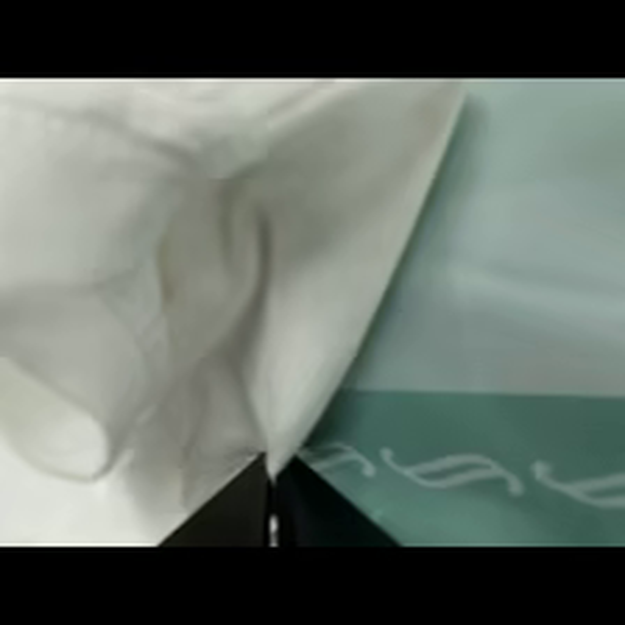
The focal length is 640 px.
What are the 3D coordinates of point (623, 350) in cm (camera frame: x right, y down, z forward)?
(6.1, 0.1, 11.2)

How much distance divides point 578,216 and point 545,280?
0.042 feet

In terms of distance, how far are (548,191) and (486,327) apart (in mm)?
28

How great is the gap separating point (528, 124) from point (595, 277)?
2.8 cm

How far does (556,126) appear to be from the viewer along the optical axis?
0.10 m

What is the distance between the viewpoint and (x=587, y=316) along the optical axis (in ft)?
0.37

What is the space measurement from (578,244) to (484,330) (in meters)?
0.02

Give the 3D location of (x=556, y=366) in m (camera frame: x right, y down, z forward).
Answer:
(0.053, 0.004, 0.119)

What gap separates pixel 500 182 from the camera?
110 millimetres

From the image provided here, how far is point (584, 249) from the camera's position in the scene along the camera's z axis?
107 millimetres

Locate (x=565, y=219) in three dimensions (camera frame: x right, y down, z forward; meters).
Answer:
(0.049, -0.021, 0.107)

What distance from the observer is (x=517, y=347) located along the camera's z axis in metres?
0.12

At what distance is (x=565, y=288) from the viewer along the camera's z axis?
113 mm

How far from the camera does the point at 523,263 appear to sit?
0.375 feet

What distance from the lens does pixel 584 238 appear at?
10.7 centimetres

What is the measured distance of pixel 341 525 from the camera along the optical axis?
140 mm
